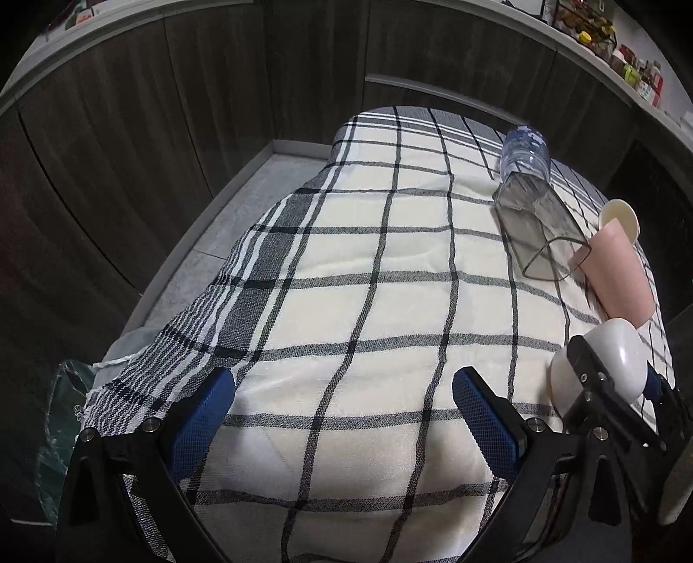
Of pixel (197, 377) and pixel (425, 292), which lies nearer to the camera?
pixel (197, 377)
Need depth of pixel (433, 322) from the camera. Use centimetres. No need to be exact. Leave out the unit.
17
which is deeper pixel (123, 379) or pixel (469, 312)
pixel (469, 312)
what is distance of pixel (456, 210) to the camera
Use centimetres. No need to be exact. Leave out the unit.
23
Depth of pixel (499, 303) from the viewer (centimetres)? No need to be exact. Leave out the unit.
18
